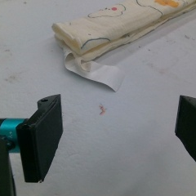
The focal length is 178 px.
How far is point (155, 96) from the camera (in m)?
0.190
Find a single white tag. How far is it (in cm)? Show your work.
Position in the image: (100, 72)
Endpoints: (64, 56), (122, 81)
Apparent size = sqrt((122 - 64)^2 + (81 - 56)^2) = 63 px
True size: about 7.3 cm
Depth = focal length * true size / apparent size = 178 * 7.3 / 63 = 20.6 cm
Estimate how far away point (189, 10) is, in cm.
31.7
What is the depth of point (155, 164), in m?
0.144
